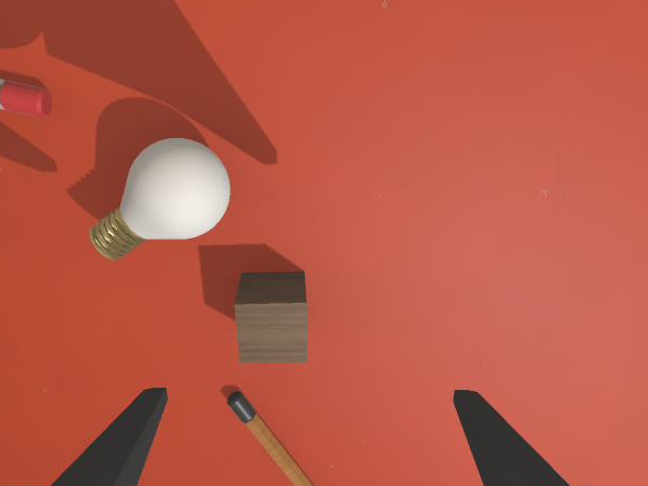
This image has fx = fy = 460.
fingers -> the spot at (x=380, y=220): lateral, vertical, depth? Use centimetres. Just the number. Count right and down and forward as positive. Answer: (2.6, -1.8, 7.4)
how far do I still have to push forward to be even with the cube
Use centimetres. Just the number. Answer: 4.9
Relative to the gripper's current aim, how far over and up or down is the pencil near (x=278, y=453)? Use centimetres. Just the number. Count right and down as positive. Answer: (-1.2, 8.8)
